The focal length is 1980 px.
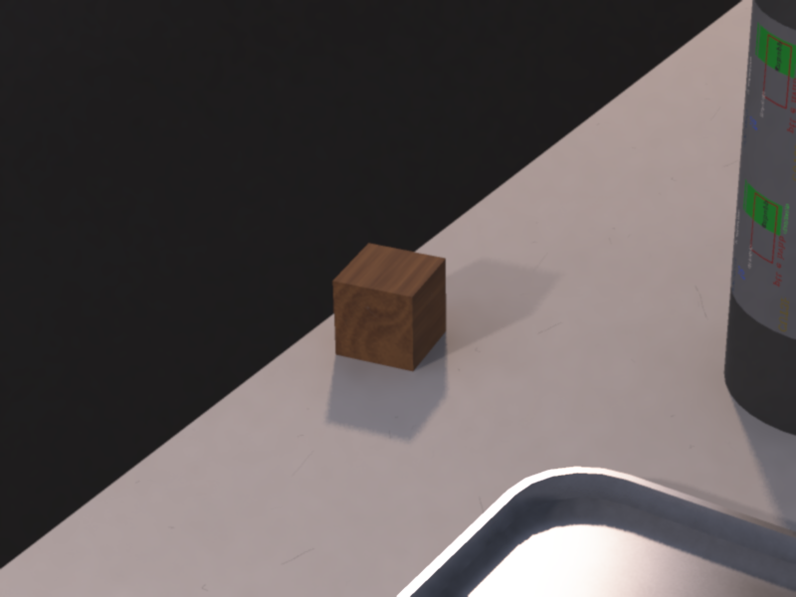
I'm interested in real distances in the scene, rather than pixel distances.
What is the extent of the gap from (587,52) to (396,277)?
29.83 inches

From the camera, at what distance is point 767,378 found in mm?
726

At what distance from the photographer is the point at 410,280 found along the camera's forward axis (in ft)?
2.51

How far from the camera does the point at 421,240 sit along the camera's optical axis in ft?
4.41

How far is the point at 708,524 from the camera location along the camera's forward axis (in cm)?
66.9

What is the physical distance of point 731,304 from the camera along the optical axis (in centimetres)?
74.2

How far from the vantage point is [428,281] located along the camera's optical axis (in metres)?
0.77

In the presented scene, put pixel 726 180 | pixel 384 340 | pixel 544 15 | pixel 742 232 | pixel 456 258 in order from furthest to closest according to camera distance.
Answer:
1. pixel 544 15
2. pixel 726 180
3. pixel 456 258
4. pixel 384 340
5. pixel 742 232

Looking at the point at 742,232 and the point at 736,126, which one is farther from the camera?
the point at 736,126

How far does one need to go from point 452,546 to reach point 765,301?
0.15 metres

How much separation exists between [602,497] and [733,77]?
1.264 feet

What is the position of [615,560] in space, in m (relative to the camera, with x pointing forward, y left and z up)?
(0.659, -0.072, -0.087)

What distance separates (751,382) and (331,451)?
15.7 cm

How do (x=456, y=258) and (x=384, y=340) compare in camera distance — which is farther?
(x=456, y=258)

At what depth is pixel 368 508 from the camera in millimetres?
692

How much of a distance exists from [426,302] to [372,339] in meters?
0.03

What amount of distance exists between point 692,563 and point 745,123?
0.523ft

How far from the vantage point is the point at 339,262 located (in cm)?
125.9

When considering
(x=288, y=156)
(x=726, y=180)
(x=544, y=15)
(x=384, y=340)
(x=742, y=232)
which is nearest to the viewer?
(x=742, y=232)

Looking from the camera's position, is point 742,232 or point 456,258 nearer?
point 742,232

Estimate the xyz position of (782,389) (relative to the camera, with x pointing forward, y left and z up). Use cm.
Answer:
(72.3, -14.0, -3.3)

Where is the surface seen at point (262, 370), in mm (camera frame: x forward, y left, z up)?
(773, 53, -28)

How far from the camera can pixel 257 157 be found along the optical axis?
114.8 centimetres
